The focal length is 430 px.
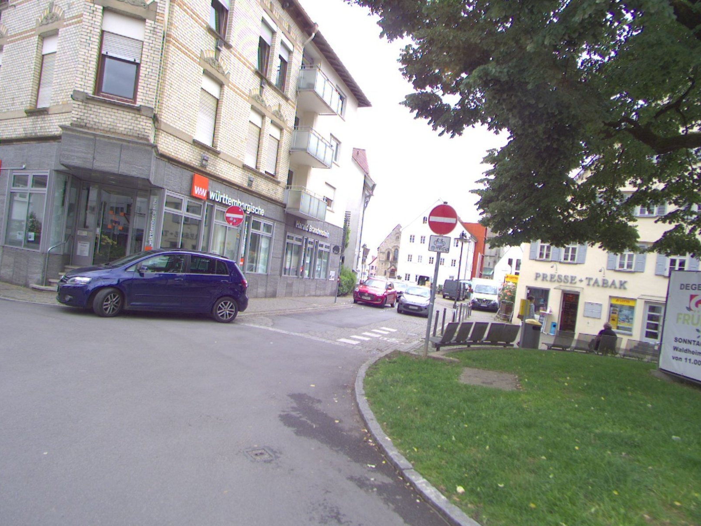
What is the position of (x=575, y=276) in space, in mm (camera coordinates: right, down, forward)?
(11675, 698, 22654)

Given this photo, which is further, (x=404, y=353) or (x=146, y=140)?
(x=146, y=140)

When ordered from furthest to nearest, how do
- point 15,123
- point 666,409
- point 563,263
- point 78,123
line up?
point 563,263
point 15,123
point 78,123
point 666,409

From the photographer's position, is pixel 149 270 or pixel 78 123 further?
pixel 78 123

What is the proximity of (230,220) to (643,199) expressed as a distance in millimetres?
11491

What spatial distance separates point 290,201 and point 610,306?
1639 cm

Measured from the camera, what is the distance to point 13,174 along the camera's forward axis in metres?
12.4

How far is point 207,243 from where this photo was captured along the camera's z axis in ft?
46.9

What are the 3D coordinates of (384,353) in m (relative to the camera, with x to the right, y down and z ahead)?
(0.69, 1.77, 8.75)

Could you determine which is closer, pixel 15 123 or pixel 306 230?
pixel 15 123

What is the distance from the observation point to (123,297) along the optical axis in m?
9.23

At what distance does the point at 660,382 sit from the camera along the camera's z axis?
7.20m

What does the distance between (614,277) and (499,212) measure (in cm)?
1623

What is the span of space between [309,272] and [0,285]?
13114mm

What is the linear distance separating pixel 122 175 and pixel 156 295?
10.9 ft

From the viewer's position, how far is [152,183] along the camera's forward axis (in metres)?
11.7

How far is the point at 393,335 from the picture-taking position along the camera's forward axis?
13190mm

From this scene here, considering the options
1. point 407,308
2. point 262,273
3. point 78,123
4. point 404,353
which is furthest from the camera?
point 407,308

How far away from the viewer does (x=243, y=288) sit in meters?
10.7

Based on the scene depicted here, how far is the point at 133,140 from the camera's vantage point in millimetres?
10759

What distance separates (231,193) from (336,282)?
12.0 metres

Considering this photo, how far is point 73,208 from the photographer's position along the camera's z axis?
12.6 meters

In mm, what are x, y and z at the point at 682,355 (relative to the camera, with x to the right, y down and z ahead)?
(5791, 1557, 7593)
